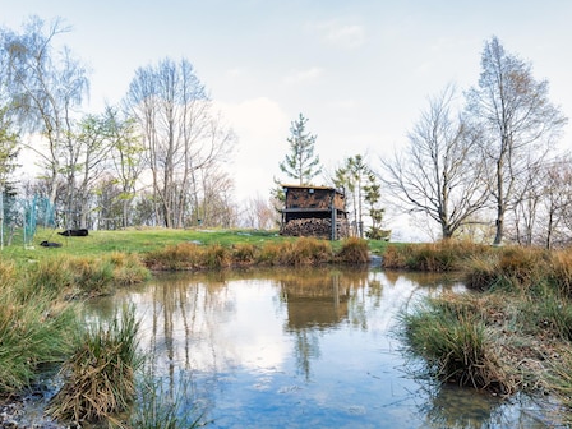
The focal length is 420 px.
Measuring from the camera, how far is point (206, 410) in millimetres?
3751

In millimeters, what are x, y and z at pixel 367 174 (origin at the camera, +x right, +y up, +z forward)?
(6564, 3301, 34725)

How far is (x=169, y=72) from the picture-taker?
2874 centimetres

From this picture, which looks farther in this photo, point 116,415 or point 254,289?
point 254,289

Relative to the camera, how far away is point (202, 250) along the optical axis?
48.0 feet

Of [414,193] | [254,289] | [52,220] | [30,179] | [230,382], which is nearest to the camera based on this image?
[230,382]

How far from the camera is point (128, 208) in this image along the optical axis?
119 feet

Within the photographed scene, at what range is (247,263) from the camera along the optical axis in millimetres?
15499

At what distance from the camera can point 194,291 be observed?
32.7 feet

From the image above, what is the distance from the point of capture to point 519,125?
865 inches

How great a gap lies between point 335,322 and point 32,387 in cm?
440

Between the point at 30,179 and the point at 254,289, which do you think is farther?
the point at 30,179

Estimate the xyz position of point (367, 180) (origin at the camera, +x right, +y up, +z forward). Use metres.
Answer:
(6.58, 2.79, 34.84)

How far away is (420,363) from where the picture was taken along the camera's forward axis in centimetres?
498

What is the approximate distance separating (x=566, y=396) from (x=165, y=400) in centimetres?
329

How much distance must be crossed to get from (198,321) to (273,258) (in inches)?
337

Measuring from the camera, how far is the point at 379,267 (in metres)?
15.1

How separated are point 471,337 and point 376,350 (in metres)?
1.42

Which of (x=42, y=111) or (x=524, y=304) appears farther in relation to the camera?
(x=42, y=111)

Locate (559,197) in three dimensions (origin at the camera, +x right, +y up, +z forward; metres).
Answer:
(14.14, 0.92, 22.51)

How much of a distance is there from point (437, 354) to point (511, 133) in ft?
67.9

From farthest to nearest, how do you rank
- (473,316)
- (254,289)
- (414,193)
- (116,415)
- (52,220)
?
(414,193) > (52,220) > (254,289) > (473,316) > (116,415)

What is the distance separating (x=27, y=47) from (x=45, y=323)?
2275cm
